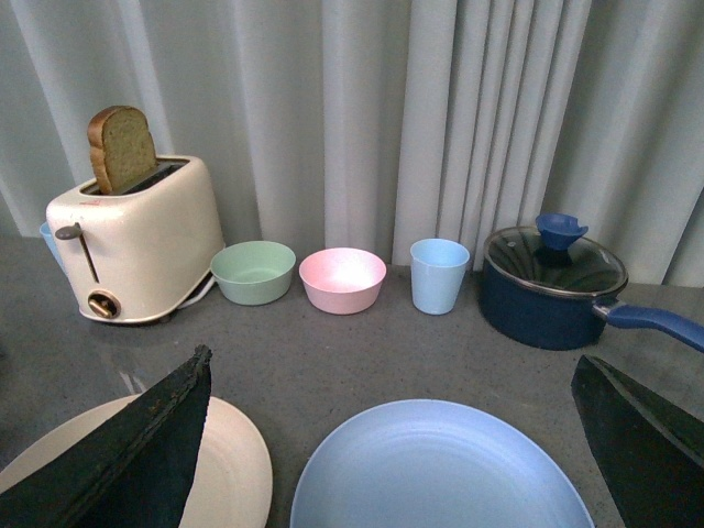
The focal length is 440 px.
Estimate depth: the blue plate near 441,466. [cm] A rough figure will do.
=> Somewhere near 38cm.
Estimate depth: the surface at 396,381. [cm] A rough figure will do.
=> Somewhere near 48cm.
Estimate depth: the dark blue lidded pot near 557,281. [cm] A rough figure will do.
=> Somewhere near 50cm.
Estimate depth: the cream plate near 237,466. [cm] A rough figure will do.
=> Somewhere near 37cm.
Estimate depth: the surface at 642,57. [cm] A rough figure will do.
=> Somewhere near 49cm.
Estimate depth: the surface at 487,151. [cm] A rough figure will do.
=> Somewhere near 57cm.
